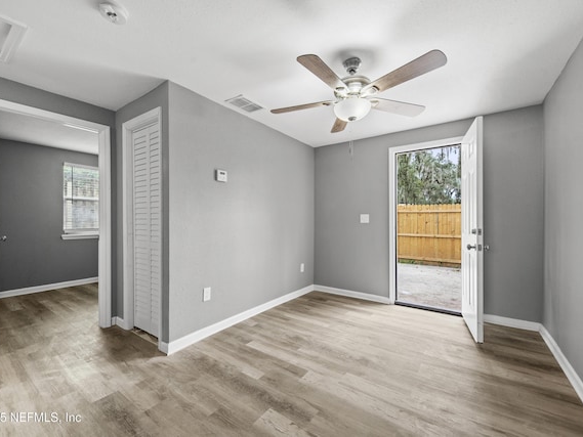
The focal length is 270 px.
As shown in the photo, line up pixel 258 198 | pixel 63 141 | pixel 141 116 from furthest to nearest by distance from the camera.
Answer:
1. pixel 63 141
2. pixel 258 198
3. pixel 141 116

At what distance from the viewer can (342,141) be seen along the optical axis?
4.14 meters

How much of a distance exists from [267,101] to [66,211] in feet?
14.1

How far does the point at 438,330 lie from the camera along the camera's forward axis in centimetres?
283

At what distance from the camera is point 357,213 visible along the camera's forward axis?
159 inches

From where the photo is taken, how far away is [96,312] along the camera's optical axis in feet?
11.3

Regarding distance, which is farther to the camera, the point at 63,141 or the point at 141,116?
the point at 63,141

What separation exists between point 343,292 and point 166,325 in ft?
8.48

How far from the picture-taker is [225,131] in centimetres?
293

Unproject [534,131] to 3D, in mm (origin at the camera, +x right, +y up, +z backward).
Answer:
(2549, 913, -2771)

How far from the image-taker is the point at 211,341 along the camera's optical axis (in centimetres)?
262

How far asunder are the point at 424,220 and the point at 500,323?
363 cm

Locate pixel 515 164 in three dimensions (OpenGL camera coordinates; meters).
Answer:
(2.42, 0.59, -2.86)

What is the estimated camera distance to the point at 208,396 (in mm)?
1822

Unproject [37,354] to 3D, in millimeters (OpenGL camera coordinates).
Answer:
(-2177, -1170, -2366)

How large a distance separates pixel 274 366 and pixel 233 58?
243 centimetres

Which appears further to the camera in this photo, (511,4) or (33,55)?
(33,55)

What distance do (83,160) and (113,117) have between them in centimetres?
257

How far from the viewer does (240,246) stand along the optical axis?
313 centimetres

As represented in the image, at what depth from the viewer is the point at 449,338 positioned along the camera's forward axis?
2628 millimetres

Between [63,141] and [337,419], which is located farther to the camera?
[63,141]

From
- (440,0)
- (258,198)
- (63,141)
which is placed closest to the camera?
(440,0)

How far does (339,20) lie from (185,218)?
1.96 meters
